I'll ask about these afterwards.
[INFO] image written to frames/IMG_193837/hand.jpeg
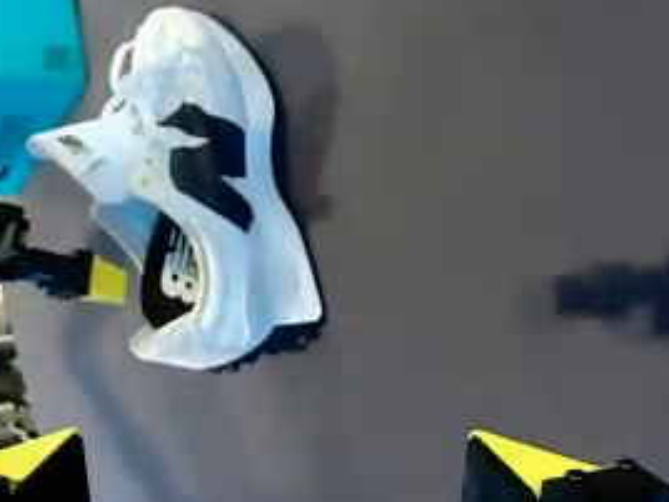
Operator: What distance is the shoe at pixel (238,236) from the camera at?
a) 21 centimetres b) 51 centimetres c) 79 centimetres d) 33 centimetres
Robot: d
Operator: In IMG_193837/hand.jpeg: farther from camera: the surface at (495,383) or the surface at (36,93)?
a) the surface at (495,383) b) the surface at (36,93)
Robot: b
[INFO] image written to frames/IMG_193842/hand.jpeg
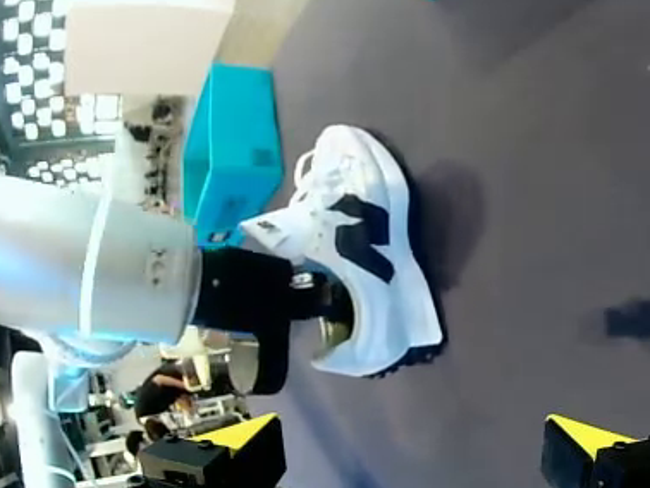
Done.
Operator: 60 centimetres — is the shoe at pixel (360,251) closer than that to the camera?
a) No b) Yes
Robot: b
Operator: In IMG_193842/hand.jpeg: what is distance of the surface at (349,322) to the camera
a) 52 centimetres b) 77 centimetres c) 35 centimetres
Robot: c
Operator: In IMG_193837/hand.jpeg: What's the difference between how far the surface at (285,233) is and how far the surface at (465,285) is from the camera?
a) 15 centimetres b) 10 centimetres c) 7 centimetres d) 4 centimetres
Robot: c
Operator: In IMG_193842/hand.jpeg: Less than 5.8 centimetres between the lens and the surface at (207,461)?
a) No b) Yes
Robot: a
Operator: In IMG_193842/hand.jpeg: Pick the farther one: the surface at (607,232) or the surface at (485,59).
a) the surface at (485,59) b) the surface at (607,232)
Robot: a
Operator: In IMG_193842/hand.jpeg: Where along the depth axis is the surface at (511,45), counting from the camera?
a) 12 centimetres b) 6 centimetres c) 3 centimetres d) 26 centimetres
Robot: d
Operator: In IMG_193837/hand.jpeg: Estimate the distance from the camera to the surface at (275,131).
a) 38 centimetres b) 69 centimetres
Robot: a
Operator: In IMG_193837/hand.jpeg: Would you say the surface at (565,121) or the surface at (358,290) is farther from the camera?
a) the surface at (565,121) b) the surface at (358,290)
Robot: b
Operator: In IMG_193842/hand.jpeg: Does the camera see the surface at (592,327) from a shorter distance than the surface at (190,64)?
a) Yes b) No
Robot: a
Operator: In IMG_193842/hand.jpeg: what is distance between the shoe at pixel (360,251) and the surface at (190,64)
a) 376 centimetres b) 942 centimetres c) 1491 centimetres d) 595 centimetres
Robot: d
